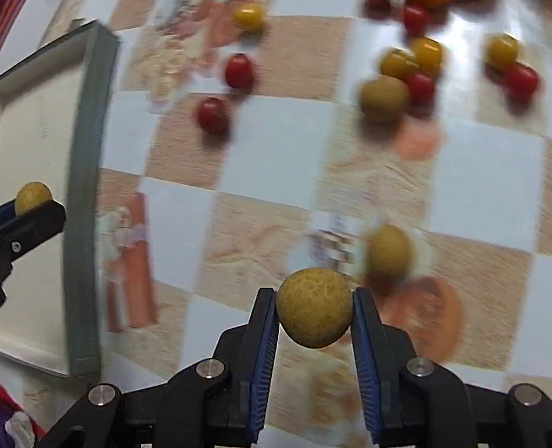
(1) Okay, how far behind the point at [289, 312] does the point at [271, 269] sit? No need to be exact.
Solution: 10cm
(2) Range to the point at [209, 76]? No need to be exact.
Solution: 24cm
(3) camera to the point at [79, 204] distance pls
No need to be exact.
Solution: 24cm
